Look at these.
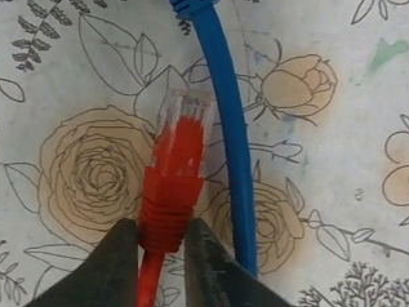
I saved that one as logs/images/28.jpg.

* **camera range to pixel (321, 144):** 0.150m
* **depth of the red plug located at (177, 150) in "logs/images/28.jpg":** 0.143m
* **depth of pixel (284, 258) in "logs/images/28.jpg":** 0.153m
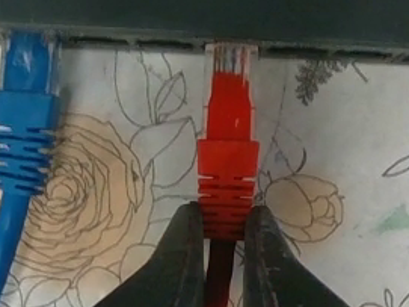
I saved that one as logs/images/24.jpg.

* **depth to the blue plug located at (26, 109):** 0.141m
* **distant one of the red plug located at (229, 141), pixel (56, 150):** pixel (56, 150)
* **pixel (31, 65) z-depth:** 0.143m
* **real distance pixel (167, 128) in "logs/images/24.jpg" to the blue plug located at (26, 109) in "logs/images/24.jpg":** 0.033m
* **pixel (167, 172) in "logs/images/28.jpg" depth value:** 0.142m
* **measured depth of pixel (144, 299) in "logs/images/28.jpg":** 0.151m
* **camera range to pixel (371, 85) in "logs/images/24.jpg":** 0.156m
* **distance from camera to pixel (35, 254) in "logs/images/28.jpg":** 0.153m
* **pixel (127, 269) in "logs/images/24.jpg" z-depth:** 0.155m
